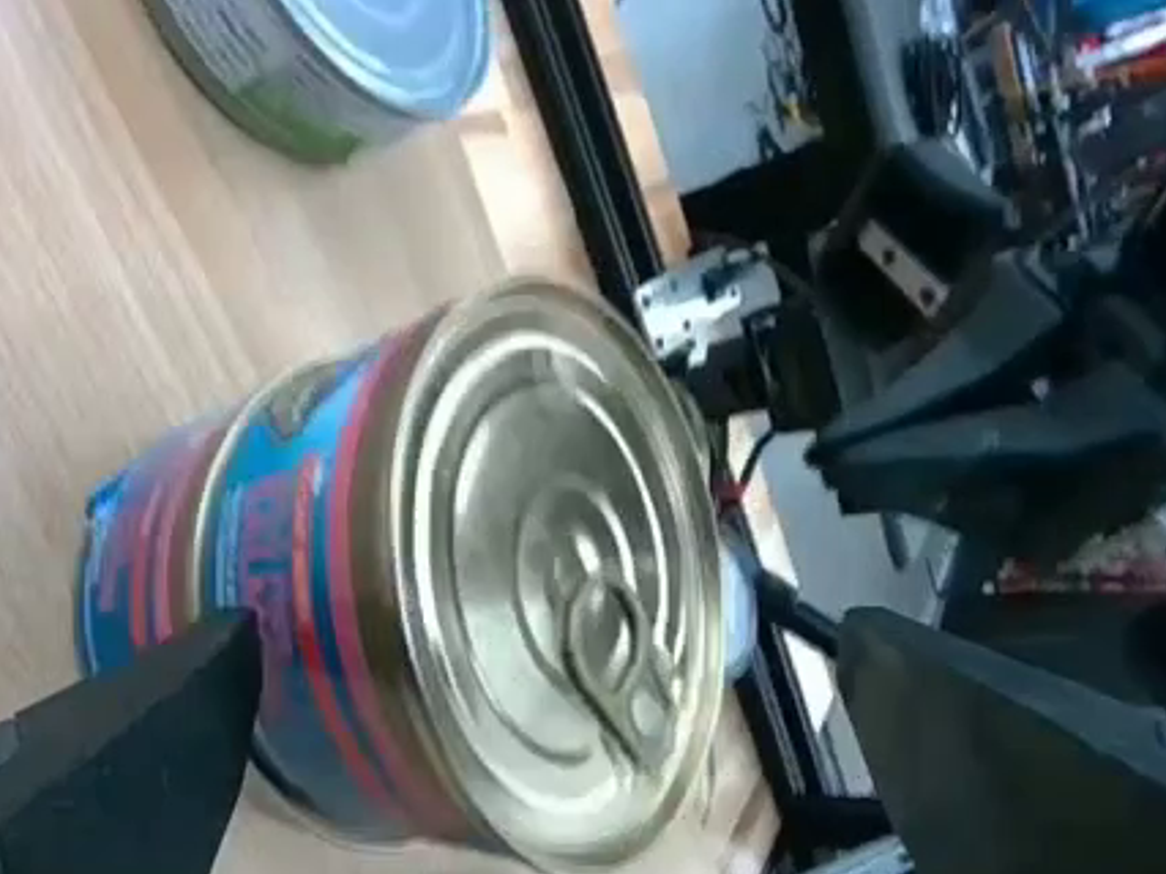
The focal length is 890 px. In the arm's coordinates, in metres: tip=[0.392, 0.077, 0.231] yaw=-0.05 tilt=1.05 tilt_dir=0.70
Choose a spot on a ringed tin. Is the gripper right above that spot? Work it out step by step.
Ringed tin: pixel (441, 503)
Spot straight below the gripper: (513, 646)
Error right in the image ≈ -0.014 m
Error up in the image ≈ 0.016 m
Image right, in the arm's axes = (cos(yaw), sin(yaw)) = (cos(-0.05), sin(-0.05)) = (0.999, -0.050)
Image up, in the arm's axes = (-sin(yaw), cos(yaw)) = (0.050, 0.999)
Move = error right × image right + error up × image up = -0.014 × (0.999, -0.050) + 0.016 × (0.050, 0.999) = (-0.013, 0.017) m
New position = tip + move = (0.392, 0.077) + (-0.013, 0.017) = (0.379, 0.094) m
Distance to move = √((-0.013)² + 0.017²) = 0.021 m
Lined up (within 0.02 m)? 0.021 ≥ 0.02, so no
